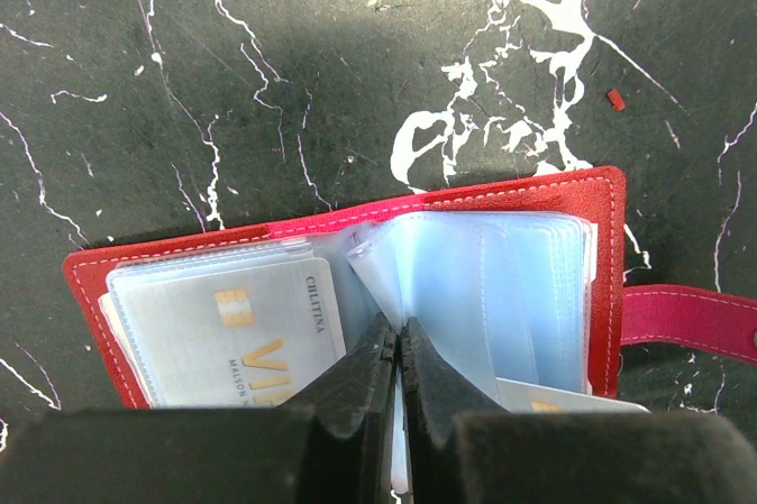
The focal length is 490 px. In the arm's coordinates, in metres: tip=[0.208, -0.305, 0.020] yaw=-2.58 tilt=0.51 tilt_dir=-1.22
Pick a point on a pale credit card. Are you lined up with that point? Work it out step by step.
Pale credit card: pixel (233, 336)
Going straight down, the gripper lands at: (395, 320)
Gap right in the picture ≈ -0.047 m
Gap up in the picture ≈ 0.002 m
Picture right, in the arm's axes = (cos(yaw), sin(yaw)) = (cos(-2.58), sin(-2.58)) = (-0.846, -0.533)
Picture up, in the arm's axes = (-sin(yaw), cos(yaw)) = (0.533, -0.846)
Move = gap right * picture right + gap up * picture up = -0.047 * (-0.846, -0.533) + 0.002 * (0.533, -0.846) = (0.041, 0.023) m
Target = tip + move = (0.208, -0.305) + (0.041, 0.023) = (0.249, -0.282) m
Distance to move = sqrt(0.041^2 + 0.023^2) = 0.047 m
Lined up (within 0.02 m)? 0.047 >= 0.02, so no
